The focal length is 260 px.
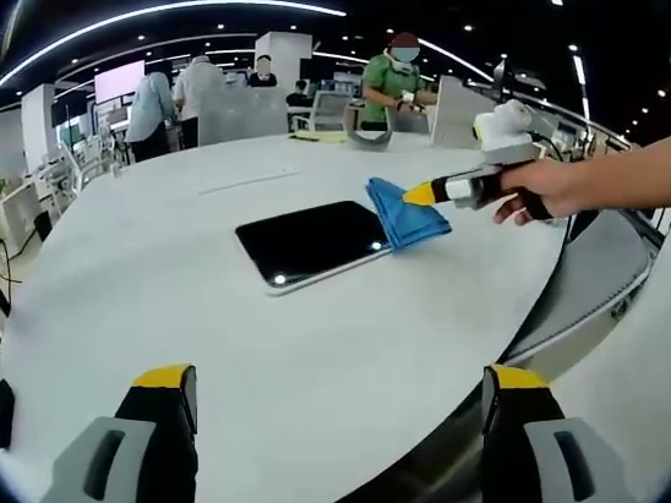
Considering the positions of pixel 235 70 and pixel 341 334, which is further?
pixel 235 70

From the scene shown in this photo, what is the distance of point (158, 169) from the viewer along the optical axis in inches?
27.86

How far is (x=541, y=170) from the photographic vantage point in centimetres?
21.5

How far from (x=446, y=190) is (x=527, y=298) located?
0.202m

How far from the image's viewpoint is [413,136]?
4.723 feet

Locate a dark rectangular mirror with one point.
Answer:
(307, 242)

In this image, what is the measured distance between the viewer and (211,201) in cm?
48.6

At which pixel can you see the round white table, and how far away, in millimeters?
(170,311), 245 millimeters

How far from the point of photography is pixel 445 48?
4.129m

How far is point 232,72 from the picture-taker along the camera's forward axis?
15.192 feet

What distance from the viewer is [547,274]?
34.5 cm

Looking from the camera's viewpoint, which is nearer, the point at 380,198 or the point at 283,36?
the point at 380,198

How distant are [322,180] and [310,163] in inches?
6.09

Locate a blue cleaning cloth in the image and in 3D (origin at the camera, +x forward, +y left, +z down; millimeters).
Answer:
(407, 216), at (338, -96, -48)

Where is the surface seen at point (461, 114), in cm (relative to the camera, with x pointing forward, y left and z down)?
(116.8, -69.6, -75.9)

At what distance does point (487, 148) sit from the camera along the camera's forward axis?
0.244m

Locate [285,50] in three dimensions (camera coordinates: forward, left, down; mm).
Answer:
(4568, 1110, -4624)

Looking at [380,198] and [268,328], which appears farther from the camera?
[380,198]

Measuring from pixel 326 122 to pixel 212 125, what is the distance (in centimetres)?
208.3

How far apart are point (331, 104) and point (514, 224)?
2862mm
